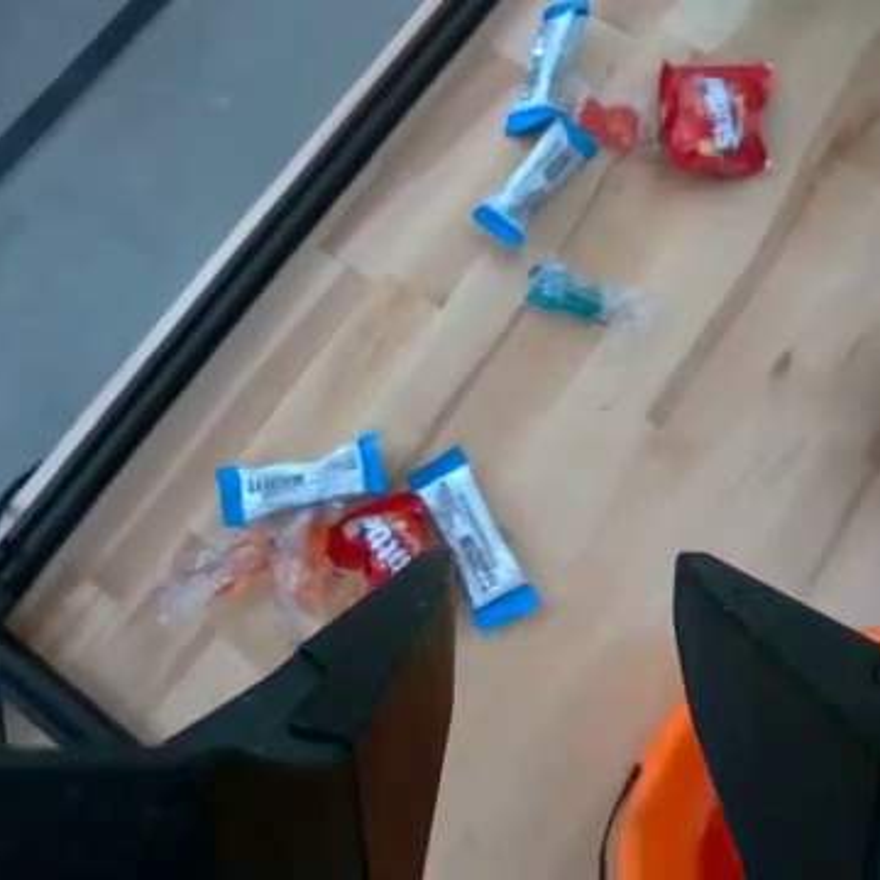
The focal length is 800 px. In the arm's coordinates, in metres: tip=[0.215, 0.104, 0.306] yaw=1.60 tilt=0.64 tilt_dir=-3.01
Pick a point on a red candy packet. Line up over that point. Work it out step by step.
Red candy packet: at (715, 96)
Spot straight below the gripper: (561, 657)
Gap right in the picture ~ 0.097 m
Gap up in the picture ~ 0.320 m
Picture right, in the arm's axes = (cos(yaw), sin(yaw)) = (cos(1.60), sin(1.60)) = (-0.029, 1.000)
Picture up, in the arm's axes = (-sin(yaw), cos(yaw)) = (-1.000, -0.029)
Move = gap right * picture right + gap up * picture up = 0.097 * (-0.029, 1.000) + 0.320 * (-1.000, -0.029) = (-0.323, 0.088) m
New position = tip + move = (0.215, 0.104) + (-0.323, 0.088) = (-0.108, 0.192) m
Length of the move = sqrt((-0.323)**2 + 0.088**2) = 0.335 m
Already lined up (within 0.02 m)? 0.335 >= 0.02, so no
